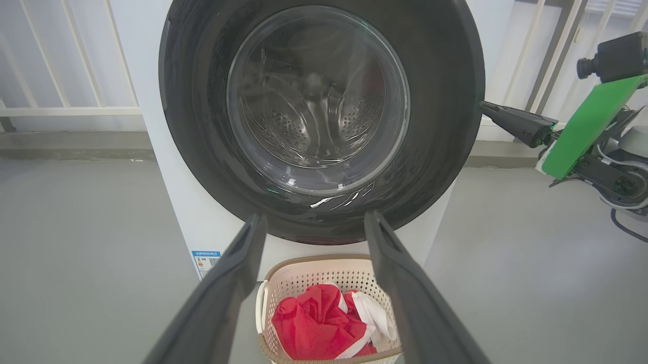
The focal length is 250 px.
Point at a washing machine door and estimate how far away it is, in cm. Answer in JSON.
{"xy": [440, 127], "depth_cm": 38.5}
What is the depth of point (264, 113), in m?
0.46
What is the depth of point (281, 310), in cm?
47.0
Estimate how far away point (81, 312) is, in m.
0.56
